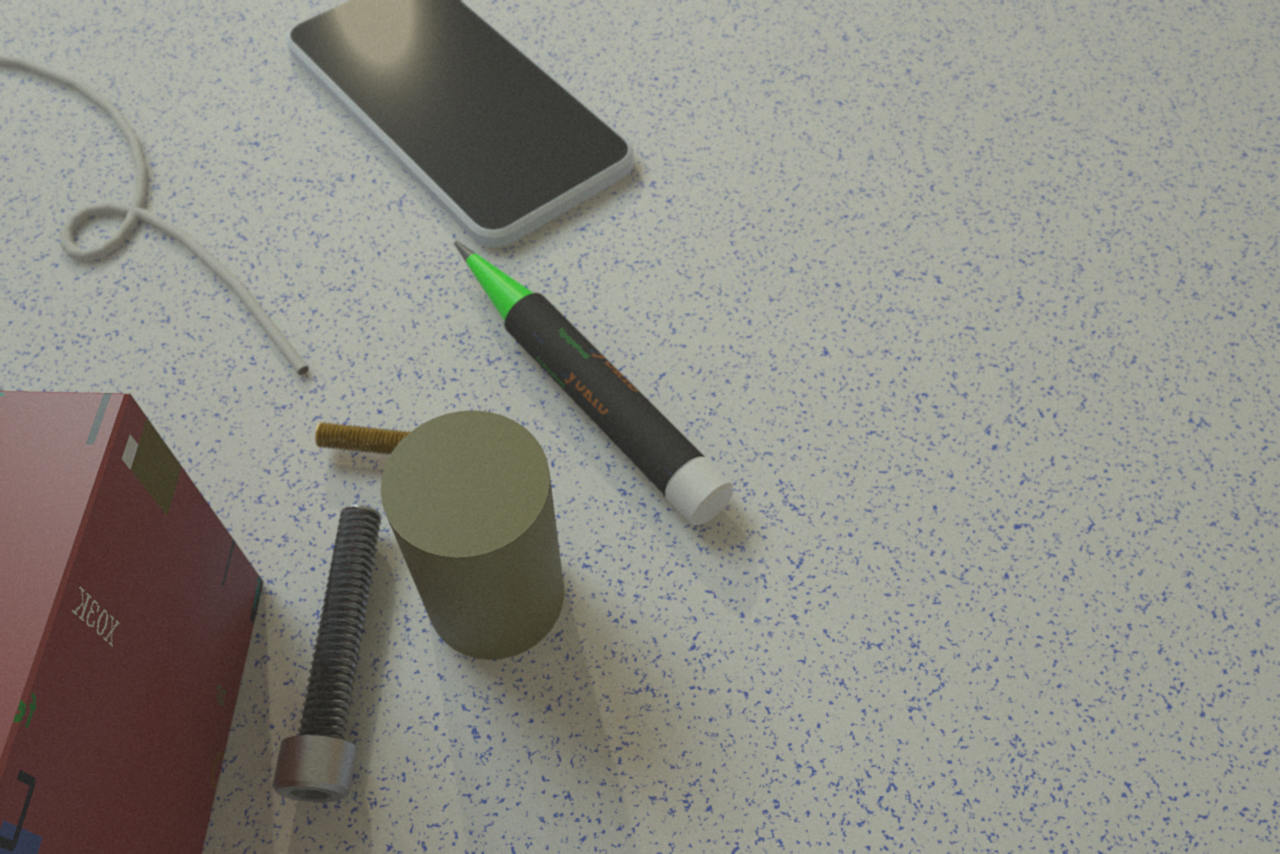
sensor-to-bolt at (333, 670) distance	271 millimeters
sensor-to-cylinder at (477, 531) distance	236 millimeters
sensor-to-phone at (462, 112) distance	391 millimeters
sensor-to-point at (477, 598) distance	252 millimeters
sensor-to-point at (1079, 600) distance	298 millimeters
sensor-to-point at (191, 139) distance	394 millimeters
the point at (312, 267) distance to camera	361 millimeters
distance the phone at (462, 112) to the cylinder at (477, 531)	211 millimeters
